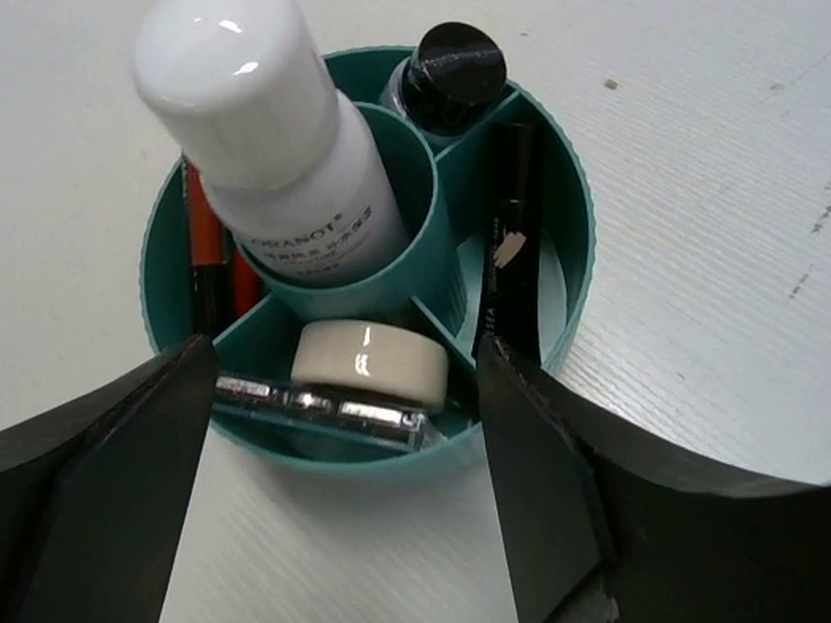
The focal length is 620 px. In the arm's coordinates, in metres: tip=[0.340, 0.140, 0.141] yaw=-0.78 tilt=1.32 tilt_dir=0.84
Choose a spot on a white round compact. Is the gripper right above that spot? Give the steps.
White round compact: pixel (368, 360)
Going straight down, the gripper lands at: (368, 383)
Gap right in the image ≈ 0.000 m
Gap up in the image ≈ 0.007 m
Image right, in the arm's axes = (cos(yaw), sin(yaw)) = (cos(-0.78), sin(-0.78)) = (0.711, -0.703)
Image up, in the arm's axes = (-sin(yaw), cos(yaw)) = (0.703, 0.711)
Move = gap right * image right + gap up * image up = 0.000 * (0.711, -0.703) + 0.007 * (0.703, 0.711) = (0.005, 0.005) m
New position = tip + move = (0.340, 0.140) + (0.005, 0.005) = (0.345, 0.145) m
Length of the move = sqrt(0.005^2 + 0.005^2) = 0.007 m
Lined up (within 0.02 m)? 0.007 < 0.02, so yes
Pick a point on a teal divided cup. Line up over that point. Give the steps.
Teal divided cup: pixel (570, 233)
Going straight down, the gripper lands at: (368, 383)
Gap right in the image ≈ 0.064 m
Gap up in the image ≈ 0.058 m
Image right, in the arm's axes = (cos(yaw), sin(yaw)) = (cos(-0.78), sin(-0.78)) = (0.711, -0.703)
Image up, in the arm's axes = (-sin(yaw), cos(yaw)) = (0.703, 0.711)
Move = gap right * image right + gap up * image up = 0.064 * (0.711, -0.703) + 0.058 * (0.703, 0.711) = (0.086, -0.004) m
New position = tip + move = (0.340, 0.140) + (0.086, -0.004) = (0.426, 0.136) m
Length of the move = sqrt(0.086^2 + (-0.004)^2) = 0.086 m
Lined up before moving (within 0.02 m)? 0.086 >= 0.02, so no
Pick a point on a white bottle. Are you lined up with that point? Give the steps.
White bottle: pixel (268, 132)
Going straight down, the gripper lands at: (368, 383)
Gap right in the image ≈ -0.005 m
Gap up in the image ≈ 0.031 m
Image right, in the arm's axes = (cos(yaw), sin(yaw)) = (cos(-0.78), sin(-0.78)) = (0.711, -0.703)
Image up, in the arm's axes = (-sin(yaw), cos(yaw)) = (0.703, 0.711)
Move = gap right * image right + gap up * image up = -0.005 * (0.711, -0.703) + 0.031 * (0.703, 0.711) = (0.018, 0.026) m
New position = tip + move = (0.340, 0.140) + (0.018, 0.026) = (0.358, 0.166) m
Length of the move = sqrt(0.018^2 + 0.026^2) = 0.032 m
Lined up (within 0.02 m)? 0.032 >= 0.02, so no
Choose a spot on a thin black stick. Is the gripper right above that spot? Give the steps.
Thin black stick: pixel (513, 233)
Going straight down, the gripper lands at: (368, 383)
Gap right in the image ≈ 0.045 m
Gap up in the image ≈ 0.057 m
Image right, in the arm's axes = (cos(yaw), sin(yaw)) = (cos(-0.78), sin(-0.78)) = (0.711, -0.703)
Image up, in the arm's axes = (-sin(yaw), cos(yaw)) = (0.703, 0.711)
Move = gap right * image right + gap up * image up = 0.045 * (0.711, -0.703) + 0.057 * (0.703, 0.711) = (0.072, 0.009) m
New position = tip + move = (0.340, 0.140) + (0.072, 0.009) = (0.412, 0.149) m
Length of the move = sqrt(0.072^2 + 0.009^2) = 0.073 m
Lined up (within 0.02 m)? 0.073 >= 0.02, so no
